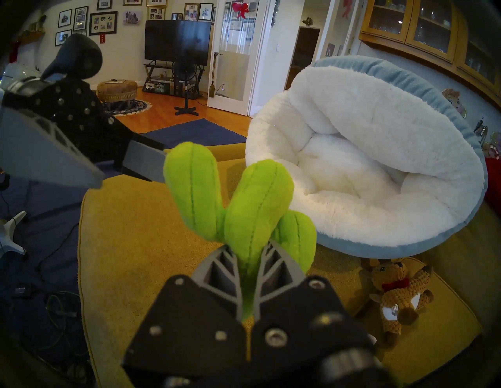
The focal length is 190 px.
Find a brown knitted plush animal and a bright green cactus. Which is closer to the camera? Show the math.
Brown knitted plush animal: at (406, 295), depth ≈ 25.9 cm
Bright green cactus: at (258, 216), depth ≈ 10.0 cm
Compare the depths: 10.0 < 25.9
Closer to the camera: bright green cactus
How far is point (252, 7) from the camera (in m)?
2.501
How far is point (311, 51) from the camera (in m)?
3.858
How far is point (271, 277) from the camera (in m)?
0.077
